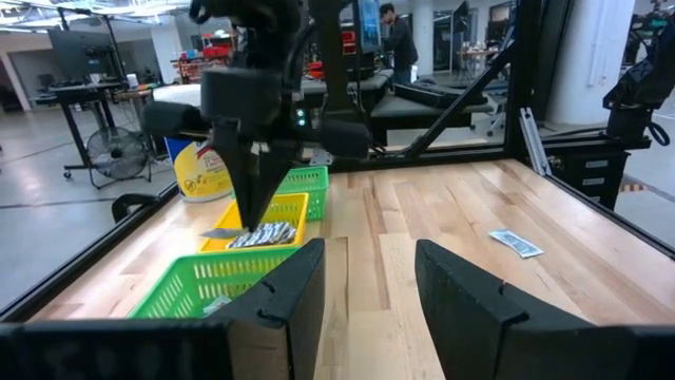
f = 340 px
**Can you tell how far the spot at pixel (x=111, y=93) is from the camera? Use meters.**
3.40 m

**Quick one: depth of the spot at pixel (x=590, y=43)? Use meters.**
3.25 m

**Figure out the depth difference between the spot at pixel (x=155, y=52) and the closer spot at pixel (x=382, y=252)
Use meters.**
3.63 m

